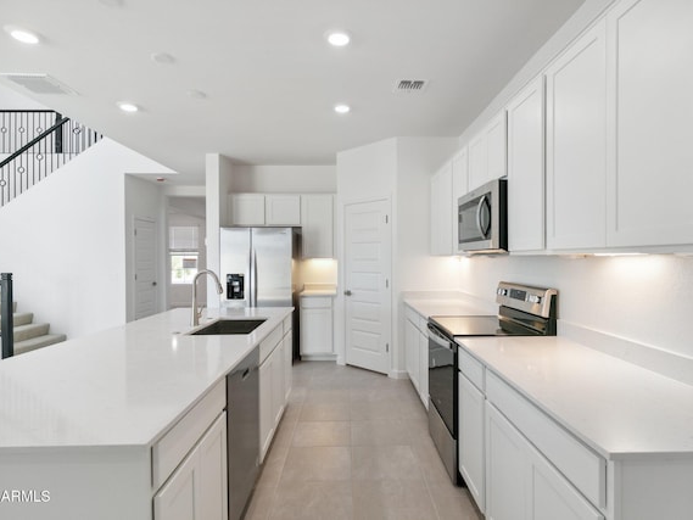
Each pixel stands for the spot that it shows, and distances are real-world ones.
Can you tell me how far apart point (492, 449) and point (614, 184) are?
1.24 metres

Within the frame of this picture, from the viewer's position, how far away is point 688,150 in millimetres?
994

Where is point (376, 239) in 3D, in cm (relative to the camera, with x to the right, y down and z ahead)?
(37, -25, 447)

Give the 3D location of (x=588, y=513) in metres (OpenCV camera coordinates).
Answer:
(0.66, 0.69, 1.00)

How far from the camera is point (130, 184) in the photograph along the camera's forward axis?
19.6ft

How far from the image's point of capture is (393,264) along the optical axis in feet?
14.0

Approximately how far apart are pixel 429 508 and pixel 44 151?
761 centimetres

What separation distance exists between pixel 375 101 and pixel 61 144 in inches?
229

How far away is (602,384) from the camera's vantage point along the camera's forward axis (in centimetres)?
137

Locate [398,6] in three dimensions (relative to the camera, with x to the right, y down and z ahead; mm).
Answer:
(294, -1418, 2064)

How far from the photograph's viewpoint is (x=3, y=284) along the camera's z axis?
448cm

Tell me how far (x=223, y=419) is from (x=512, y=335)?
166cm

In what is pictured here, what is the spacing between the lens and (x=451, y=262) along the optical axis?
14.0 ft

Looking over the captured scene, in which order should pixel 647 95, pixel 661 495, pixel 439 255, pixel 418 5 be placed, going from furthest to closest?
pixel 439 255 → pixel 418 5 → pixel 647 95 → pixel 661 495

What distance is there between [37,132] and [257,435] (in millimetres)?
7559

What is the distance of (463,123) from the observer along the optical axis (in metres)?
3.89

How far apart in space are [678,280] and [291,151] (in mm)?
4275

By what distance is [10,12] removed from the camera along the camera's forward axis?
2.14m

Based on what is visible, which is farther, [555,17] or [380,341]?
[380,341]

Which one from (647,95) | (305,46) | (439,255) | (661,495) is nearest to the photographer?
(661,495)

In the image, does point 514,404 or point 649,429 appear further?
point 514,404

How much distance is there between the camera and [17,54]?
257 centimetres

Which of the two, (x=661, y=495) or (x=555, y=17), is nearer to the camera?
(x=661, y=495)
